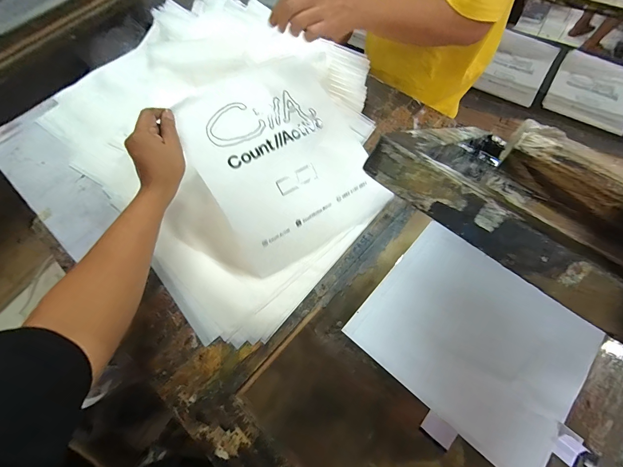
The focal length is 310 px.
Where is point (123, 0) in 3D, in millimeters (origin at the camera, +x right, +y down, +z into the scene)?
(-758, -939, 1253)

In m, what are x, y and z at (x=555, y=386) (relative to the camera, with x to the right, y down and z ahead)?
(0.340, 0.214, 0.435)

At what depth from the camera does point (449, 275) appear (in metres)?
0.526

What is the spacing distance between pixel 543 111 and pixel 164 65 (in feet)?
4.423

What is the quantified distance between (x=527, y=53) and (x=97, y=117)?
1593 mm

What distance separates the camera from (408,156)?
8.12 inches

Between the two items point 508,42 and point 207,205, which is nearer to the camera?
point 207,205

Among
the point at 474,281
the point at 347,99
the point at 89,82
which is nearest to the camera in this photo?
the point at 474,281

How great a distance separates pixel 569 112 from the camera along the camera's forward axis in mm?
1185

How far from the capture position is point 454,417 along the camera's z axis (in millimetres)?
416

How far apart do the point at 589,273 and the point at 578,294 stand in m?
0.014

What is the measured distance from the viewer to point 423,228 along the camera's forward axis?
0.557 m

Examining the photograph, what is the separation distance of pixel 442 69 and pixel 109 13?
1294 mm

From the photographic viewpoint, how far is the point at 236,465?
39.8 cm

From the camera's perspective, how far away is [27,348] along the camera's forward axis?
29.6cm

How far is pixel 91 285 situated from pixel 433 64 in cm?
80.6

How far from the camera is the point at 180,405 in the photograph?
42.9 cm

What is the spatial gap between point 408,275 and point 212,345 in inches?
13.04

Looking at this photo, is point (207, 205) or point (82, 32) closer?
point (207, 205)

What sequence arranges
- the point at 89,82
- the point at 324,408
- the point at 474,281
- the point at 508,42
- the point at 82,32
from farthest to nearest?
the point at 508,42, the point at 82,32, the point at 324,408, the point at 89,82, the point at 474,281

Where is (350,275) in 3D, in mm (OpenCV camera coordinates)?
(65, 71, 521)

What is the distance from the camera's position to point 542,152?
167 millimetres

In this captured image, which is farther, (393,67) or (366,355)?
(393,67)
